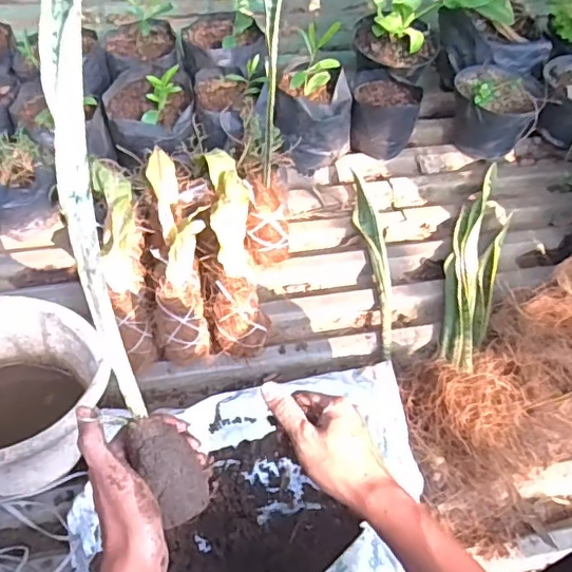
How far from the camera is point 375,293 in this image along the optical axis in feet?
3.133

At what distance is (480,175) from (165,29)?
0.666 m

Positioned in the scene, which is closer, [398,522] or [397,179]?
[398,522]

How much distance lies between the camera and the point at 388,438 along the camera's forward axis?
754 millimetres

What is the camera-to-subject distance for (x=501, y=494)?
2.477ft

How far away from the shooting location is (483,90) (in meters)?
1.056

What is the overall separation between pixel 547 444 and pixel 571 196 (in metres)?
0.559

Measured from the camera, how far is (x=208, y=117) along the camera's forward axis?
3.256 ft

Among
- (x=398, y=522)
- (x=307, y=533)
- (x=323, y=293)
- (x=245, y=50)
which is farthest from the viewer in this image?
(x=245, y=50)

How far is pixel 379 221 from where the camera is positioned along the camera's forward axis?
3.420 feet

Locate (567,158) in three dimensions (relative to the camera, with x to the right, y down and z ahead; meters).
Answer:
(0.528, -0.239, 1.108)

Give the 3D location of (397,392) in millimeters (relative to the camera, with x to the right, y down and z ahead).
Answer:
(155, 148, 823)

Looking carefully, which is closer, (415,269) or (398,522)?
(398,522)

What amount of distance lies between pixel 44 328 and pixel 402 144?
73.4 cm

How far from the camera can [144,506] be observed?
427 millimetres

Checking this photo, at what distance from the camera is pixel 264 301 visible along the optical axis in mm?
969

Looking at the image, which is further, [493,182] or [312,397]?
[493,182]

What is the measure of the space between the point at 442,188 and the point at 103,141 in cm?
62.4

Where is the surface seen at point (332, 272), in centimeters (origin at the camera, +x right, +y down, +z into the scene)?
(7.9, -2.2, 99.3)

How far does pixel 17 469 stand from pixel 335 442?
40.2 cm

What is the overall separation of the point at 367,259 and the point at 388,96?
33.8cm

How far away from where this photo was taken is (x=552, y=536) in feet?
2.478

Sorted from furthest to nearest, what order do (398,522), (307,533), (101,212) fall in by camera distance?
(101,212) → (307,533) → (398,522)
